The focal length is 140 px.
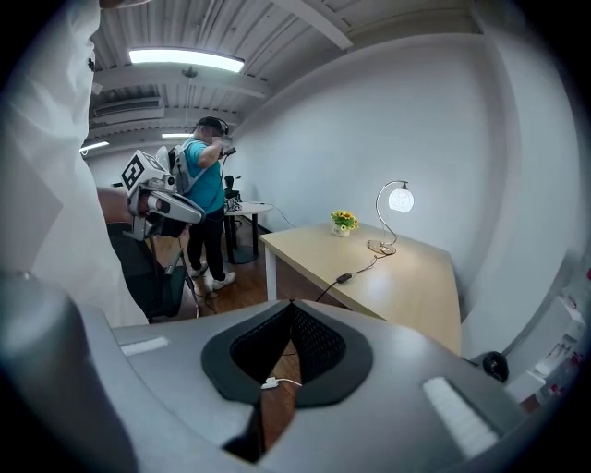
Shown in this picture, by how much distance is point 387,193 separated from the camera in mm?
1053

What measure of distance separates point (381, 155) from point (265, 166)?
1.974 m

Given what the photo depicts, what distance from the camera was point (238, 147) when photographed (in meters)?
3.182

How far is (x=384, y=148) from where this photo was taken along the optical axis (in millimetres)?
976

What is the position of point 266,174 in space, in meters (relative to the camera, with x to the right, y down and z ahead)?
(-0.554, -1.080, 2.401)

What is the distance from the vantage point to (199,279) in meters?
1.337

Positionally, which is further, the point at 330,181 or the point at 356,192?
the point at 330,181

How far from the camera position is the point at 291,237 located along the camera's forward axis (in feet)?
2.710

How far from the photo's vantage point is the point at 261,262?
5.842ft

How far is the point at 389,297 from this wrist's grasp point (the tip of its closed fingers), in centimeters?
45.3

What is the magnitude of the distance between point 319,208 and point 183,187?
55.40 inches

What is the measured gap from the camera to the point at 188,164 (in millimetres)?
861

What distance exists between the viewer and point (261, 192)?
103.12 inches

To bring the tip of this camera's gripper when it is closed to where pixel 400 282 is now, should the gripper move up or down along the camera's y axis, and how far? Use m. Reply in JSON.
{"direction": "down", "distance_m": 0.142}

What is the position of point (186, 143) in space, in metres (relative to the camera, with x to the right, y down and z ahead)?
(-0.886, -0.724, 0.834)

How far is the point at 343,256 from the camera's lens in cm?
64.8

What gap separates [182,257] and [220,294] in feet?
1.937

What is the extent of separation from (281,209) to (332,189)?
3.318 feet

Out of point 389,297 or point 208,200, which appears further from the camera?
point 208,200

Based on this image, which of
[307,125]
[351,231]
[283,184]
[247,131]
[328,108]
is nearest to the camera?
[351,231]

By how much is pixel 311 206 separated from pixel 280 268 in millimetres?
885

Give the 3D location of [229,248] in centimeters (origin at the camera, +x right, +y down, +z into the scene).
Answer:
(-86.1, 19.0, 167.5)

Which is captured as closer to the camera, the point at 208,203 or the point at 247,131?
the point at 208,203

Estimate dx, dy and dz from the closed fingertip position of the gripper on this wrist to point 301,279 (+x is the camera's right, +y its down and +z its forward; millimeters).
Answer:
(62, 479, 1446)

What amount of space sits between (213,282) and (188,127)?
4.599 m

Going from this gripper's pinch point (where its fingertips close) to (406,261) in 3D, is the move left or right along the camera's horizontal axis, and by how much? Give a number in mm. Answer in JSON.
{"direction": "right", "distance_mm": 582}

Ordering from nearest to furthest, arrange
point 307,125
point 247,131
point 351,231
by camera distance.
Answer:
point 351,231 → point 307,125 → point 247,131
